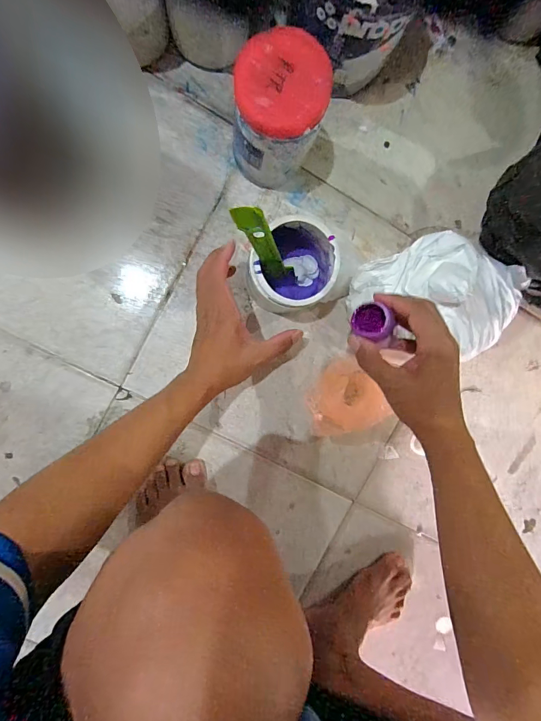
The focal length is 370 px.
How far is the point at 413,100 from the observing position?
1.796 feet

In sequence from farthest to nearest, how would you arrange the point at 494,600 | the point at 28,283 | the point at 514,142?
the point at 514,142 > the point at 28,283 > the point at 494,600

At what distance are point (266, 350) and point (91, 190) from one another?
335mm

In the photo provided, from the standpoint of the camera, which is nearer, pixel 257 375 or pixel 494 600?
pixel 494 600

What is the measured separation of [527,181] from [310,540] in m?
0.616

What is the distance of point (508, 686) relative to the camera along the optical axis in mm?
259

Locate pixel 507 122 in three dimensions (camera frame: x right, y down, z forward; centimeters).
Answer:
(36.4, -36.5, 56.7)

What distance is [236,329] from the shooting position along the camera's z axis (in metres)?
0.412

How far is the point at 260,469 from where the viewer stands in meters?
0.563

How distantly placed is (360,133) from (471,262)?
0.816 ft

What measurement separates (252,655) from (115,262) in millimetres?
487

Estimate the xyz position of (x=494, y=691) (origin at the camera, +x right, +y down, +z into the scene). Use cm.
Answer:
(16.2, 23.9, 26.7)

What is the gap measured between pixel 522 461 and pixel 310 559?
1.292ft

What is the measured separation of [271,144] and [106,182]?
246mm

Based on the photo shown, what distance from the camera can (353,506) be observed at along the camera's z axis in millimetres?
594

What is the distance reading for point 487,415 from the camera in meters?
0.608

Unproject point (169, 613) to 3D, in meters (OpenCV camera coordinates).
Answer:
(-0.047, 0.116, 0.170)

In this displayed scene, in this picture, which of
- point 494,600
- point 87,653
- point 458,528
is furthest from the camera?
point 458,528

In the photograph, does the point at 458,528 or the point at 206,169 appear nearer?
the point at 458,528

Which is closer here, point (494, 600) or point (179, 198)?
point (494, 600)

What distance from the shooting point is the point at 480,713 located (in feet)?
0.908

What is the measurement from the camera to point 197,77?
503 mm

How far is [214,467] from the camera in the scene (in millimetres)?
558
